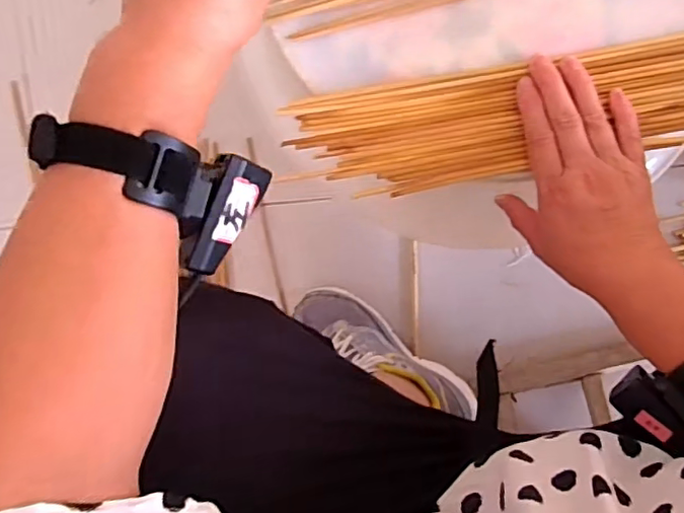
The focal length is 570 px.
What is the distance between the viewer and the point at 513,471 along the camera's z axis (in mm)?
354

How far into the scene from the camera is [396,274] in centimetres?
72.9

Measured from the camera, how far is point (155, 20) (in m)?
0.301

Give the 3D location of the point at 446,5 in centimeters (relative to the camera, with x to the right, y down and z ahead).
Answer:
(7.2, -17.1, 37.6)

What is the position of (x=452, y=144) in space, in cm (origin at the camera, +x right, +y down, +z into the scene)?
(7.7, -7.7, 38.2)

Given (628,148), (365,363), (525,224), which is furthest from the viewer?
(365,363)

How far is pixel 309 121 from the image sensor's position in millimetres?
396

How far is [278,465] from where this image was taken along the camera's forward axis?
0.401 m

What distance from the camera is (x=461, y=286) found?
721 mm

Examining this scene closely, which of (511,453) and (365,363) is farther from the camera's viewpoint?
(365,363)

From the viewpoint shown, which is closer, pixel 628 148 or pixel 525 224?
pixel 628 148

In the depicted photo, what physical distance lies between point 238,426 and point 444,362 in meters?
0.379

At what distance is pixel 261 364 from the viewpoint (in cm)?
41.6

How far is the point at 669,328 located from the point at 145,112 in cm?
31.8

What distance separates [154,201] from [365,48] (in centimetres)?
17.9

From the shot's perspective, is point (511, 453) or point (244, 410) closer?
point (511, 453)

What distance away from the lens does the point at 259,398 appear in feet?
1.343

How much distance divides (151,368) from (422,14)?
0.892 feet

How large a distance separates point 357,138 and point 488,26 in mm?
118

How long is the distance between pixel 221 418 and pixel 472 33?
30.1 centimetres

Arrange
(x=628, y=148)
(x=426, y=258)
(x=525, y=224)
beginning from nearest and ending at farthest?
(x=628, y=148)
(x=525, y=224)
(x=426, y=258)

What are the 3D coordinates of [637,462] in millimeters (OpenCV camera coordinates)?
(190, 133, 345)

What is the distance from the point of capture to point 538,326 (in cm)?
70.5
